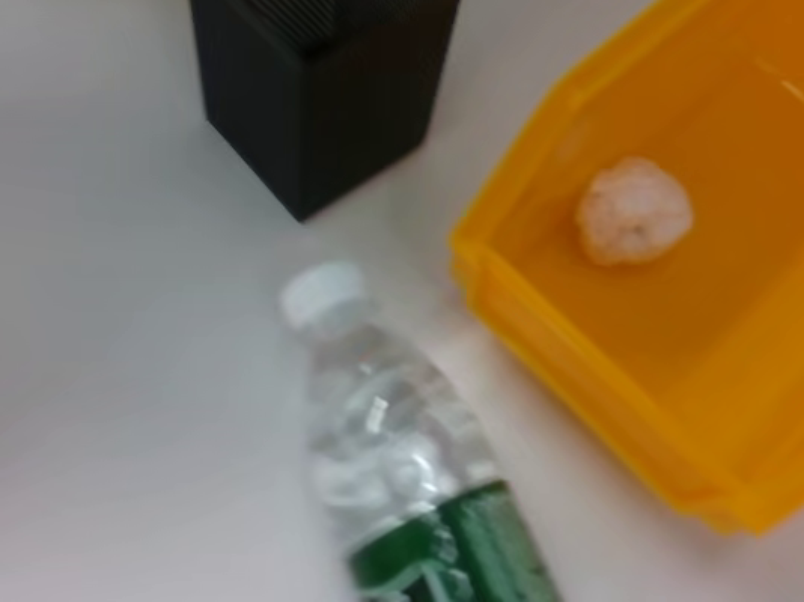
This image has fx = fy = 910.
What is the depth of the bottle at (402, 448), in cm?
30.3
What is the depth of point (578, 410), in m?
0.325
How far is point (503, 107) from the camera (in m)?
0.420
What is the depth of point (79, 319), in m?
0.353
